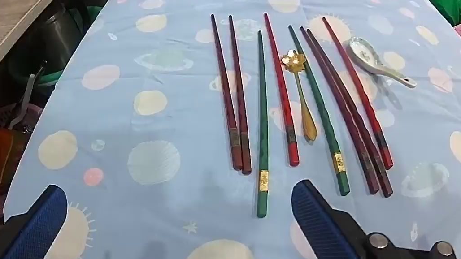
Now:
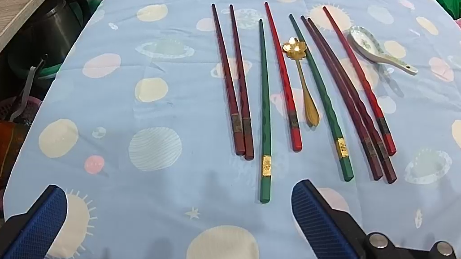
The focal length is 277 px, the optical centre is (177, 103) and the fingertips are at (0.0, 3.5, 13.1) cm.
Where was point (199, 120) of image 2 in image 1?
[197, 134]
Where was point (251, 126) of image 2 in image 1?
[249, 140]
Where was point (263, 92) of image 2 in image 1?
[262, 105]
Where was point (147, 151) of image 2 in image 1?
[146, 165]
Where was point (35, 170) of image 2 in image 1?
[35, 179]
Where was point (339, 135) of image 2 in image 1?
[336, 149]
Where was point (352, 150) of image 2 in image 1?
[349, 164]
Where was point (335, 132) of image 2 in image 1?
[333, 146]
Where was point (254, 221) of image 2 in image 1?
[251, 235]
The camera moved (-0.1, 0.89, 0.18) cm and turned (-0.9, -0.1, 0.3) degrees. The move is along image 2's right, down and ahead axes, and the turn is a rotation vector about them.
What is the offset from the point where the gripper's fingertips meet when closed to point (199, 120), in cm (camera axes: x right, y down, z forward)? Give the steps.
In image 1: (197, 134)
Lens distortion: small
Without the rotation = (197, 134) rotated by (0.9, 0.1, -0.3) degrees = (198, 129)
Disparity in y = 129 - 120 = 9 px, too small to triangulate
Depth: about 25.5 cm
Right of the camera = (x - centre x) * depth / focal length = (199 - 177) * 25.5 / 277 = 2.0 cm
Down from the camera = (y - centre y) * depth / focal length = (120 - 103) * 25.5 / 277 = 1.6 cm
Offset = (right, down, depth) - fingertips = (2.0, 1.6, 25.5) - (0.0, 3.5, 13.1) = (2.0, -1.9, 12.4) cm
Between the fingers? no
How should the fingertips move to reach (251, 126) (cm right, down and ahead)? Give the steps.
In image 1: (249, 140)
Lens distortion: small
Without the rotation = (249, 140) rotated by (0.9, 0.1, -0.3) degrees = (250, 135)
Disparity in y = 135 - 126 = 9 px, too small to triangulate
Depth: about 24.3 cm
Right of the camera: about 6.7 cm
Down from the camera: about 2.0 cm
Offset = (right, down, depth) - fingertips = (6.7, 2.0, 24.3) - (0.0, 3.5, 13.1) = (6.7, -1.5, 11.2) cm
Between the fingers? no
